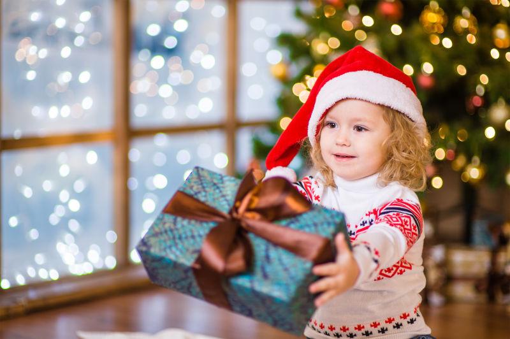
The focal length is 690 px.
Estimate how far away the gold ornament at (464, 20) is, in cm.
316.2
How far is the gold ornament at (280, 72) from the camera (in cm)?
358.8
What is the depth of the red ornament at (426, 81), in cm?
300.0
